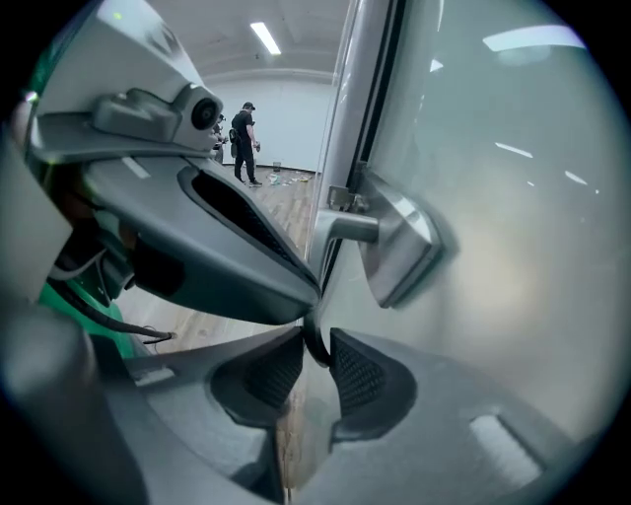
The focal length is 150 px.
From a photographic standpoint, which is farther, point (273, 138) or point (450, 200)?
point (273, 138)

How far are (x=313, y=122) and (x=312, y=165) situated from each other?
109.6 centimetres

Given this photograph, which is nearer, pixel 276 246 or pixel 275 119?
pixel 276 246

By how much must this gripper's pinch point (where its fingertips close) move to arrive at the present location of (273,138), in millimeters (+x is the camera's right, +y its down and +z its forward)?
(-1116, -2966, 3093)

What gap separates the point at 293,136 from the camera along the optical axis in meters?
3.20

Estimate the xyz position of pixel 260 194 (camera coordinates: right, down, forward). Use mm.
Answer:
(-1025, -1033, 2504)

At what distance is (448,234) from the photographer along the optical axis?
54 mm

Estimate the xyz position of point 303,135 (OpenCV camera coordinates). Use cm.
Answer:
(-35.6, -293.9, 318.9)

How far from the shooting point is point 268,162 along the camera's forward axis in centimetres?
350.6

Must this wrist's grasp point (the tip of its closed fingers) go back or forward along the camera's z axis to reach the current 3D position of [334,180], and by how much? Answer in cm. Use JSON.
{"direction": "forward", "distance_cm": 7.7}

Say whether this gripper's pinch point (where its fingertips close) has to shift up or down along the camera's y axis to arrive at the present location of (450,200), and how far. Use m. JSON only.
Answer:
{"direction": "up", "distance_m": 0.076}

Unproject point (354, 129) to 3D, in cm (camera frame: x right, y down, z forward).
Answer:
(4.3, -14.2, 14.1)

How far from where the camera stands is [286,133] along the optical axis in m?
3.15

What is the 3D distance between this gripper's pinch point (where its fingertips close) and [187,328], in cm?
126.7

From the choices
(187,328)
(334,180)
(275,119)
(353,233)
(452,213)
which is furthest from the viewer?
(275,119)

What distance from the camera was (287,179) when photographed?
3185 millimetres

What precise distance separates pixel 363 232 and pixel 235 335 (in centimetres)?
111.8

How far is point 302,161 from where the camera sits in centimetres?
351.9

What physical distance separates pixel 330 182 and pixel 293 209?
215.7 cm

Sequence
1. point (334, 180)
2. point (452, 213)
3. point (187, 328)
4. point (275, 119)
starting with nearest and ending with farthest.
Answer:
1. point (452, 213)
2. point (334, 180)
3. point (187, 328)
4. point (275, 119)

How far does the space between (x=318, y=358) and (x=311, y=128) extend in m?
4.36

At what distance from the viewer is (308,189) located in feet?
9.78

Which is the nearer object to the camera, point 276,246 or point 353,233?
point 276,246

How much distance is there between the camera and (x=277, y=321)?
0.221ft

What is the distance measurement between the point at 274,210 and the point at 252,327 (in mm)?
1676

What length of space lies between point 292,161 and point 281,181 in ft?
3.20

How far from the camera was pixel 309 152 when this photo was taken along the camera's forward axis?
3.40 metres
